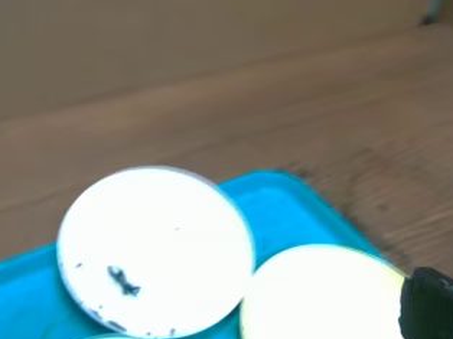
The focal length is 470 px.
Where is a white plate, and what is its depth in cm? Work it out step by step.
Location: (155, 241)
Edges: (58, 253), (253, 253)
Size in pixels = 253 − 58 = 195 px
Real size ≈ 18.5 cm
Distance from the camera = focal length × real size ÷ size in pixels = 470 × 18.5 ÷ 195 = 44.6 cm
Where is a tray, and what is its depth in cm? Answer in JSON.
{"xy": [18, 318], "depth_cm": 40.9}
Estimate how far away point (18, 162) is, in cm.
57.4
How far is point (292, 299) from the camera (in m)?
0.441
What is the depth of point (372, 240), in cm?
51.6
